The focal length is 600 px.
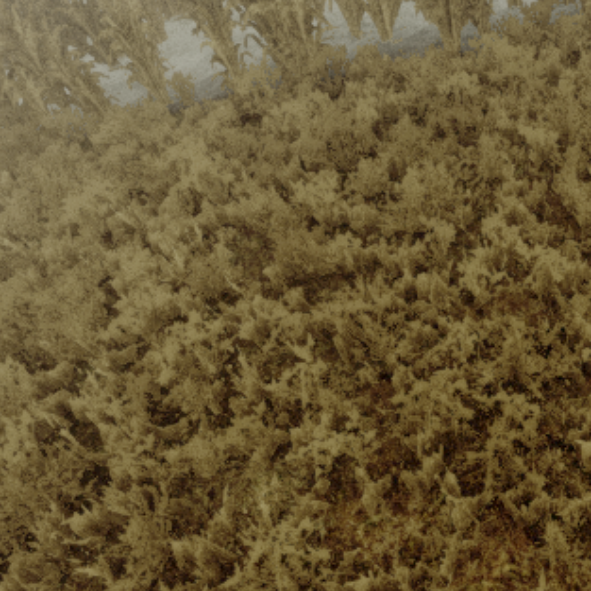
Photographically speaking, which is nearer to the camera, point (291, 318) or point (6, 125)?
point (291, 318)

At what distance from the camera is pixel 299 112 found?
7328 millimetres

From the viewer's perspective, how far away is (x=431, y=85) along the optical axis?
694cm

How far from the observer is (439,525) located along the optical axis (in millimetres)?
4356

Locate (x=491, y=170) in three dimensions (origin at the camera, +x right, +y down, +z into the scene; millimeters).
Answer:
(2067, -1304, 5993)

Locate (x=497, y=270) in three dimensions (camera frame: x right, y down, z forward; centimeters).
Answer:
(187, -23, 538)

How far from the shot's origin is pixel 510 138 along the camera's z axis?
20.7ft

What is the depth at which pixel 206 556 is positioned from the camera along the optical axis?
4633mm

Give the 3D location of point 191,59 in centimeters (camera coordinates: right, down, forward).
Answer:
(-176, -409, 1028)

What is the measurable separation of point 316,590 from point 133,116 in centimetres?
622

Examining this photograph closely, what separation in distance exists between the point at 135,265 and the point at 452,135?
3569 mm

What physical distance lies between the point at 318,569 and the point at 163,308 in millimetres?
2979

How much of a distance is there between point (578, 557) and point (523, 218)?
2.83 m

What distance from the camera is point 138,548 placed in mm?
4653

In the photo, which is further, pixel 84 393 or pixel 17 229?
pixel 17 229

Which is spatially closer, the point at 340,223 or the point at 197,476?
the point at 197,476

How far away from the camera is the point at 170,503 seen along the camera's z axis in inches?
200

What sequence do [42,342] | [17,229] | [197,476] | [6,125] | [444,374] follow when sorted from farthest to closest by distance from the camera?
[6,125] > [17,229] > [42,342] > [197,476] > [444,374]

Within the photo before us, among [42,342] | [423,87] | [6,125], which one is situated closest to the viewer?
[42,342]

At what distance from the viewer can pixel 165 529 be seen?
16.6ft

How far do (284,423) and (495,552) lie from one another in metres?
1.85

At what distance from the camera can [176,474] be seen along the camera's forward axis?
17.4ft

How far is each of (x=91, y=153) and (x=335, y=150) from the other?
3.51 metres
